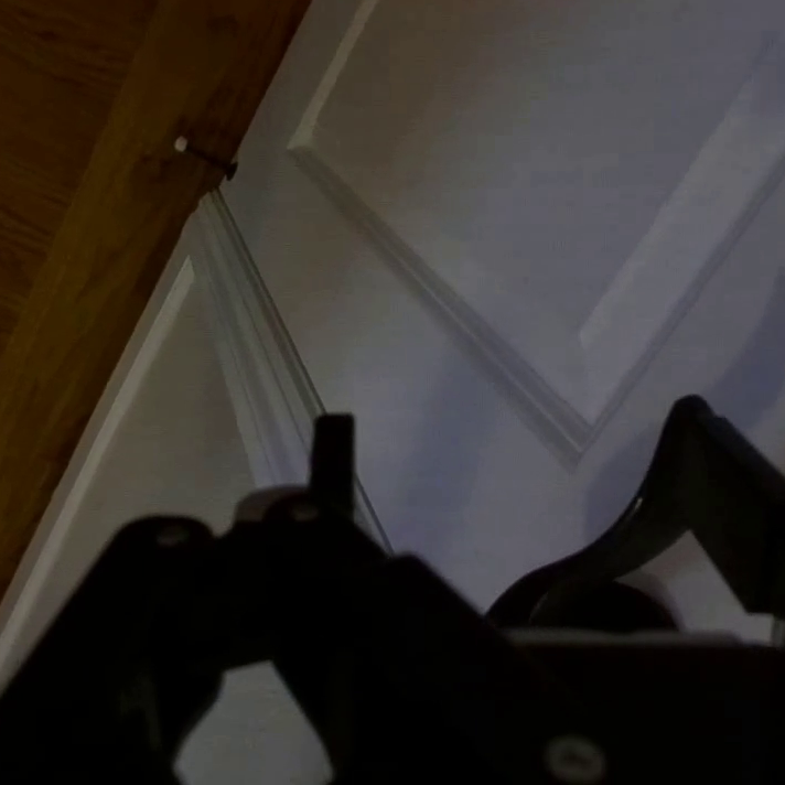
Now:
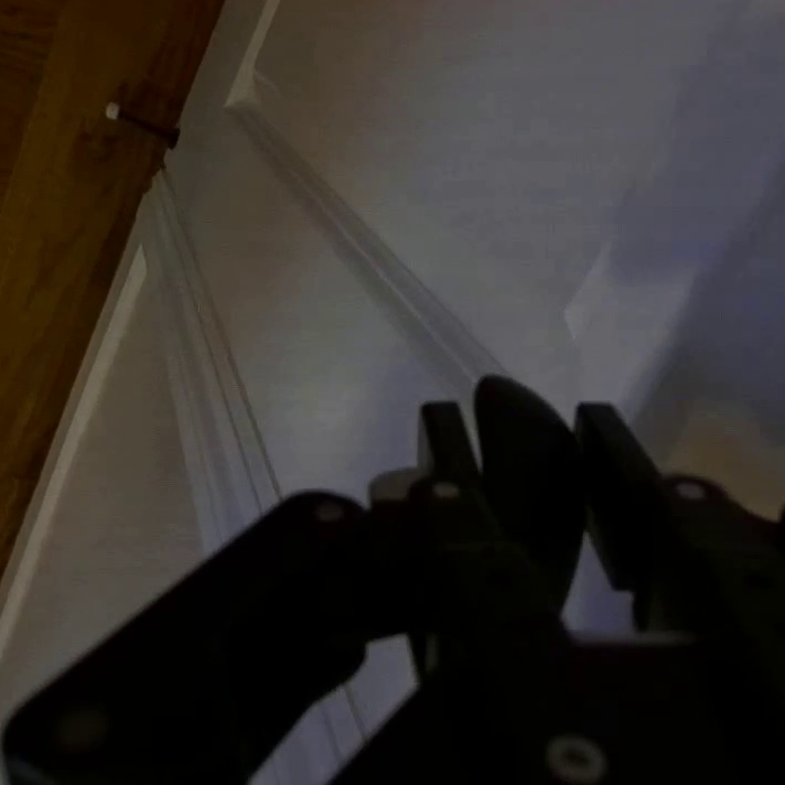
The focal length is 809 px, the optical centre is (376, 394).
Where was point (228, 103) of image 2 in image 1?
[290, 146]
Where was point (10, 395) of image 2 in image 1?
[52, 385]
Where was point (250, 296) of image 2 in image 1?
[307, 308]
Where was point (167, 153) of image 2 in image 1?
[223, 182]
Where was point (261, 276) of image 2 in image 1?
[318, 292]
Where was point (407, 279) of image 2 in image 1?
[453, 301]
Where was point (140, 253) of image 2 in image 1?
[187, 266]
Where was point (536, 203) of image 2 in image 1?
[558, 253]
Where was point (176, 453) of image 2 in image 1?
[231, 436]
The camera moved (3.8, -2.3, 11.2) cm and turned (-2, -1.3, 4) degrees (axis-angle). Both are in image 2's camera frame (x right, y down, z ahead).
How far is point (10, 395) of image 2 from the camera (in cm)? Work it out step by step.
Match in image 1: (52, 385)
Lens distortion: small
Corrected for the turn = (52, 385) rotated by (2, 1.3, -4) degrees = (72, 379)
Disparity in x = 72 - 10 = 62 px
Pixels from centre = 72 - 376 = -304 px
Depth = (focal length * move right - pixels from centre * move ahead) / disparity = (809 * 3.8 - (-304) * 11.2) / 62 = (3074.2 - (-3404.8)) / 62 = 6479 / 62 = 104.5 cm
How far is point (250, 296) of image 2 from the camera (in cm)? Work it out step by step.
Match in image 1: (307, 308)
Lens distortion: small
Corrected for the turn = (307, 308) rotated by (2, 1.3, -4) degrees = (318, 284)
Disparity in x = 318 - 250 = 68 px
Pixels from centre = 318 - 376 = -58 px
Depth = (focal length * move right - pixels from centre * move ahead) / disparity = (809 * 3.8 - (-58) * 11.2) / 68 = (3074.2 - (-649.6)) / 68 = 3723.8 / 68 = 54.8 cm
